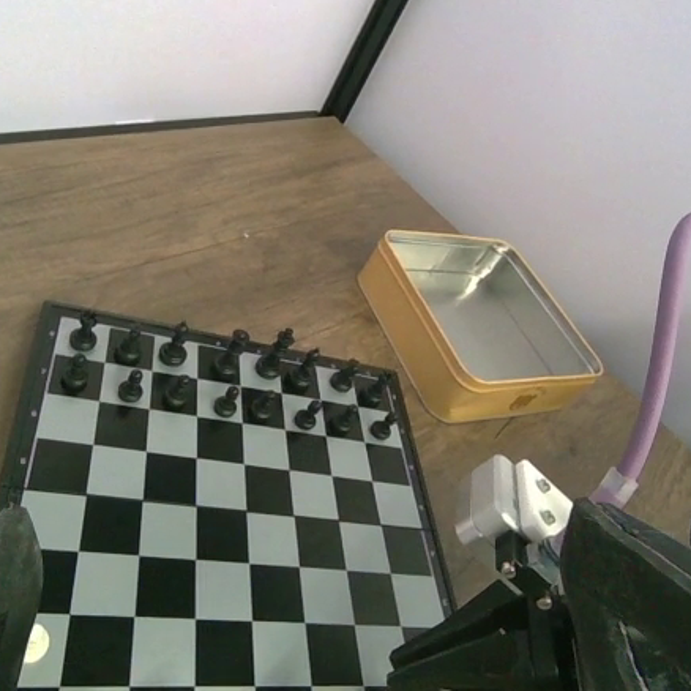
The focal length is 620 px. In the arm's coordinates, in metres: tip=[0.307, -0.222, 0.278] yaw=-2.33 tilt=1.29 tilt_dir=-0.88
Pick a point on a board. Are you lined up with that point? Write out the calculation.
Board: pixel (237, 552)
Spot straight below the gripper: below the image
Error right in the image ≈ 0.065 m
Error up in the image ≈ 0.125 m
Image right, in the arm's axes = (cos(yaw), sin(yaw)) = (cos(-2.33), sin(-2.33)) = (-0.688, -0.725)
Image up, in the arm's axes = (-sin(yaw), cos(yaw)) = (0.725, -0.688)
Move = error right · image right + error up · image up = 0.065 · (-0.688, -0.725) + 0.125 · (0.725, -0.688) = (0.046, -0.133) m
Target = tip + move = (0.307, -0.222) + (0.046, -0.133) = (0.353, -0.355) m
Distance to move = √(0.046² + (-0.133)²) = 0.141 m
Lined up (within 0.02 m)? 0.141 ≥ 0.02, so no
